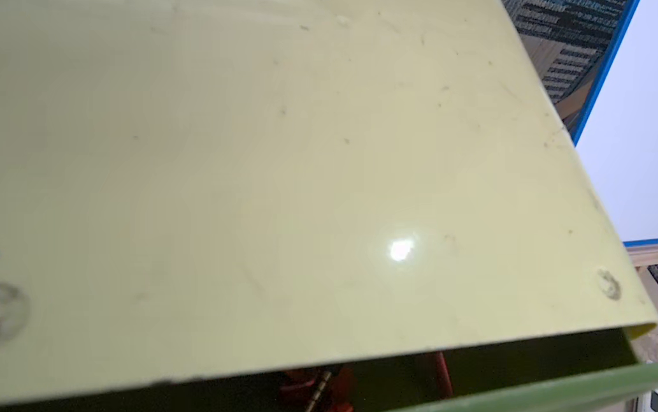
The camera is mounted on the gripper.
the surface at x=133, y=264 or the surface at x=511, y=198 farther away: the surface at x=511, y=198
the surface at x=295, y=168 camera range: 0.096 metres
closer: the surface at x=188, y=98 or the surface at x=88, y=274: the surface at x=88, y=274
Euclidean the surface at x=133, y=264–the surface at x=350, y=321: 0.036 metres
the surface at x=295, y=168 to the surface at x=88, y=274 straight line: 0.041 metres
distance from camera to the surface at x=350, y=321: 0.078 metres
